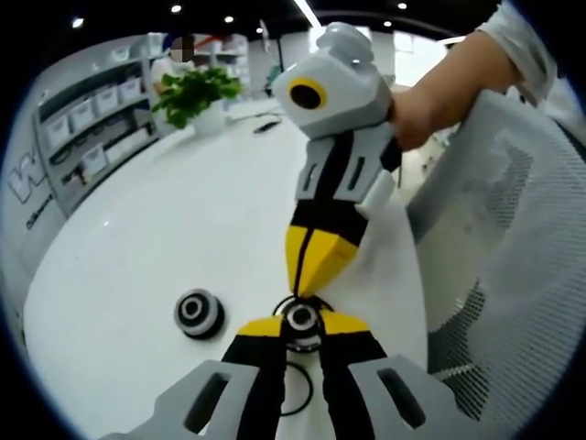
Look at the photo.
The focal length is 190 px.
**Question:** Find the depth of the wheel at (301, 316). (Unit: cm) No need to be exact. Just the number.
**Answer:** 12

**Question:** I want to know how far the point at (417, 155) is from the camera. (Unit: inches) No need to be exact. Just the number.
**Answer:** 84

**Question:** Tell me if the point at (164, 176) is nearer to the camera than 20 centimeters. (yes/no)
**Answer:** No

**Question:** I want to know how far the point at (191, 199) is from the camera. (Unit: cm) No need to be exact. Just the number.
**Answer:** 29

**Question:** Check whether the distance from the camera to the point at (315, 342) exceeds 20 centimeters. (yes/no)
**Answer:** No

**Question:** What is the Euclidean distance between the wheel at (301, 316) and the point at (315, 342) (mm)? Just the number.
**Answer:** 21

